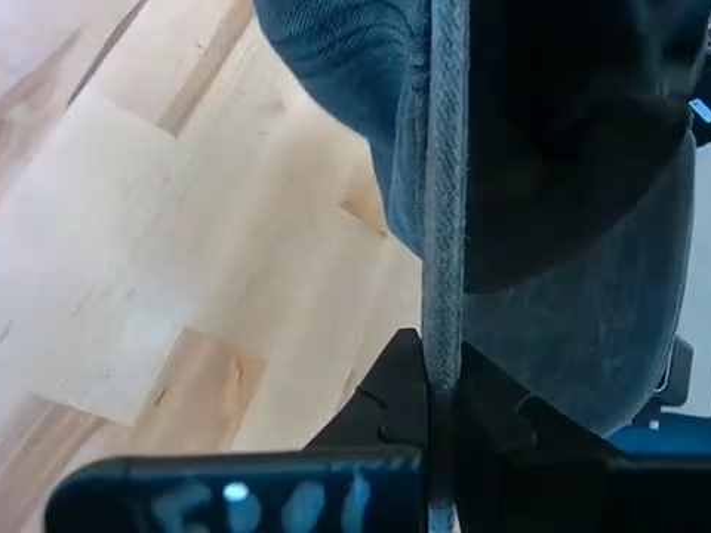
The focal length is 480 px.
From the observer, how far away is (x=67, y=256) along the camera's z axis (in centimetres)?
21.4

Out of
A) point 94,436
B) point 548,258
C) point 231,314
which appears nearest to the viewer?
point 548,258

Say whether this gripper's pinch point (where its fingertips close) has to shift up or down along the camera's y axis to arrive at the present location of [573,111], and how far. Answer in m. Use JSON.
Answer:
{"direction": "up", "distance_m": 0.071}

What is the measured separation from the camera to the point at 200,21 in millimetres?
254

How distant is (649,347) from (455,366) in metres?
0.131

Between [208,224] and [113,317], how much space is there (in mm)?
60

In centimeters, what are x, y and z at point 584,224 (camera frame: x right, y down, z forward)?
(7.9, -1.5, 15.9)

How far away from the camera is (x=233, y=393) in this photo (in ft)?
0.768

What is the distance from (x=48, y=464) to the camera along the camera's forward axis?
201mm

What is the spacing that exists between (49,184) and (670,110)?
24.4 centimetres

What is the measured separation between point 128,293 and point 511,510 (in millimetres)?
204

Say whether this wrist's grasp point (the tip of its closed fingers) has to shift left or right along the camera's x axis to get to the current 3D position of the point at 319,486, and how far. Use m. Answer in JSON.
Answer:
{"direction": "left", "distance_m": 0.021}

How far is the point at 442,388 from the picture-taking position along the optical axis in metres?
0.086

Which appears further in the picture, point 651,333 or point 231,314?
point 231,314

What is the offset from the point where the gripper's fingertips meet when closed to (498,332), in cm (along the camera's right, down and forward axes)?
(3.2, 0.3, 5.7)

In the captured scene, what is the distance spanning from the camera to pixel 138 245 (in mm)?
226

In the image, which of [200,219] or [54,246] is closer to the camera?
[54,246]

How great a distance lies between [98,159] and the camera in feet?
0.736

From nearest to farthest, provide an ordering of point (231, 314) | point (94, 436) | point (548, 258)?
point (548, 258) < point (94, 436) < point (231, 314)

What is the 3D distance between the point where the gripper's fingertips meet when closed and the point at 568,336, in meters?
0.087

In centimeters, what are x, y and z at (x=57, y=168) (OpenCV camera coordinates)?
(-12.9, -4.3, 21.7)

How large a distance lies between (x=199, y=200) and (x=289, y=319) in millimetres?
74

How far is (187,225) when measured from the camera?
236 millimetres

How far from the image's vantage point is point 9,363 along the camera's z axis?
0.658 ft

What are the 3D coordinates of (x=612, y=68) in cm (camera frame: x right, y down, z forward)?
(8.0, -6.2, 14.4)

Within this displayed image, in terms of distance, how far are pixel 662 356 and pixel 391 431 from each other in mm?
160

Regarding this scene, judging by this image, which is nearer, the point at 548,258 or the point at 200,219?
the point at 548,258
